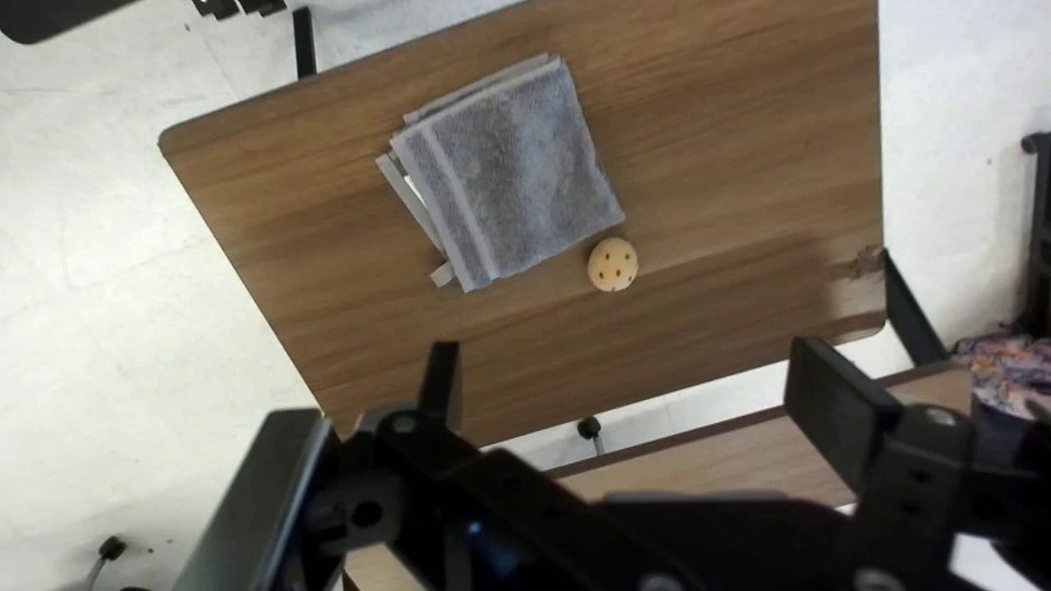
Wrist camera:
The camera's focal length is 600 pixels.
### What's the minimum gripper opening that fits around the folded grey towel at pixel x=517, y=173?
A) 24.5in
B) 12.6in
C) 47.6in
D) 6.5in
D)

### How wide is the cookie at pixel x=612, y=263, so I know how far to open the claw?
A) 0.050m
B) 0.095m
A)

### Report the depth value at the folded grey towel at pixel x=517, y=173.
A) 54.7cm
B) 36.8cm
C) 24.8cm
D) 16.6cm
A)

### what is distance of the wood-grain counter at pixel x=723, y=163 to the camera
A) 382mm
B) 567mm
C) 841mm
B)

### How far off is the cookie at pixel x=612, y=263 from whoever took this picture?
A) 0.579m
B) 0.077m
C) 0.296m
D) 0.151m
A)

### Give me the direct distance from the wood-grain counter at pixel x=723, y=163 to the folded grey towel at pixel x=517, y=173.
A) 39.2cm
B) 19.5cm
B)

